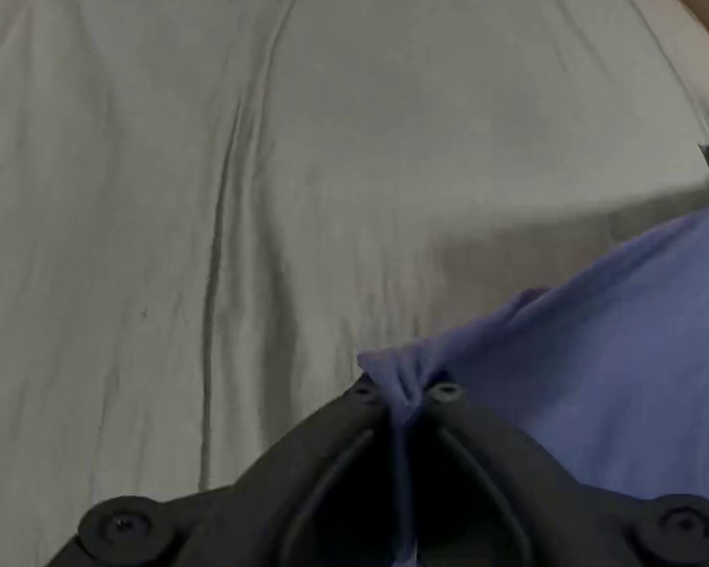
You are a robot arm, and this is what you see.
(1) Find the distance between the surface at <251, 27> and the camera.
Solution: around 271 mm
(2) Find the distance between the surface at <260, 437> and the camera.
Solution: around 186 mm
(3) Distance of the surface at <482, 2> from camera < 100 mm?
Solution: nope
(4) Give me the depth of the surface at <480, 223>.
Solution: around 237 mm
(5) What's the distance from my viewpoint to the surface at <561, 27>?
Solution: around 332 mm
